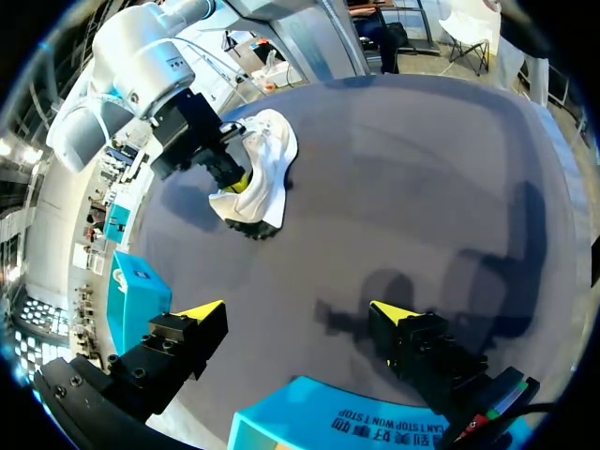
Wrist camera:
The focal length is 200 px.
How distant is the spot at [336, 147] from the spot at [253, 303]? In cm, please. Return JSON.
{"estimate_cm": 31.4}

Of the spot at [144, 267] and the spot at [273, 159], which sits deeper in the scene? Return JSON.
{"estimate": "spot at [144, 267]"}

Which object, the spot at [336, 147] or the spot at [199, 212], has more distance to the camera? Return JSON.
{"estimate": "spot at [199, 212]"}

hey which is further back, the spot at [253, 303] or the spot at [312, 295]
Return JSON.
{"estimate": "spot at [253, 303]"}

